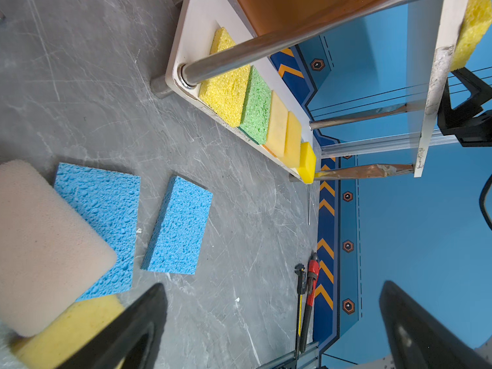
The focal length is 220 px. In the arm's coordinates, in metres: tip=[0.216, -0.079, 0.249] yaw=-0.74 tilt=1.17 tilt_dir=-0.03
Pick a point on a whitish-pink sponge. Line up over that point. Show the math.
Whitish-pink sponge: pixel (27, 245)
Going straight down, the gripper lands at: (75, 256)
Gap right in the image ≈ -0.027 m
Gap up in the image ≈ 0.010 m
Image right, in the arm's axes = (cos(yaw), sin(yaw)) = (cos(-0.74), sin(-0.74)) = (0.738, -0.674)
Image up, in the arm's axes = (-sin(yaw), cos(yaw)) = (0.674, 0.738)
Move = gap right · image right + gap up · image up = -0.027 · (0.738, -0.674) + 0.010 · (0.674, 0.738) = (-0.013, 0.026) m
Target = tip + move = (0.216, -0.079) + (-0.013, 0.026) = (0.203, -0.053) m
Distance to move = √((-0.013)² + 0.026²) = 0.029 m
Lined up already (within 0.02 m)? 0.029 ≥ 0.02, so no
